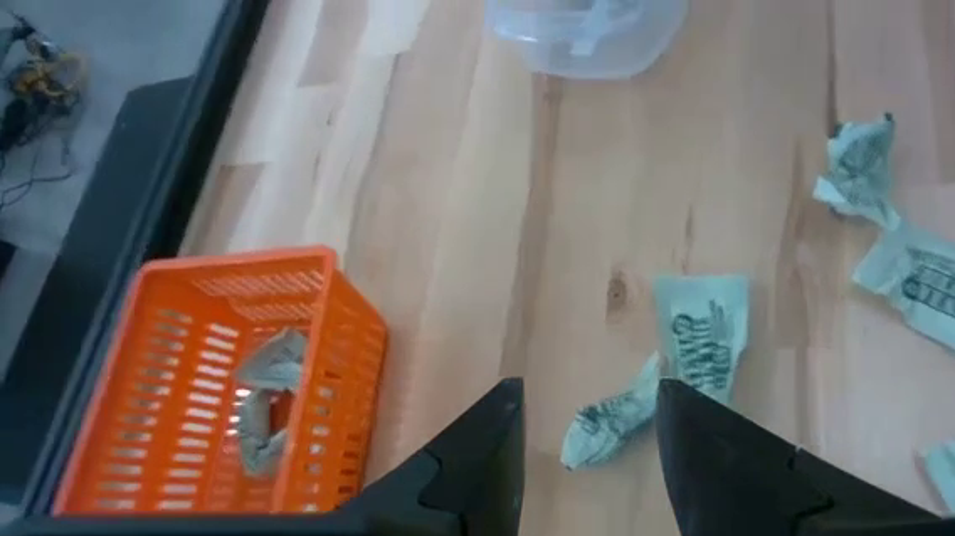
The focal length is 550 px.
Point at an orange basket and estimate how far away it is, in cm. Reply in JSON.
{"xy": [219, 387], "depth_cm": 26.8}
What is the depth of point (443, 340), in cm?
24.6
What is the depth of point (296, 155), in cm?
32.2
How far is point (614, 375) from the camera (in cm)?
21.4
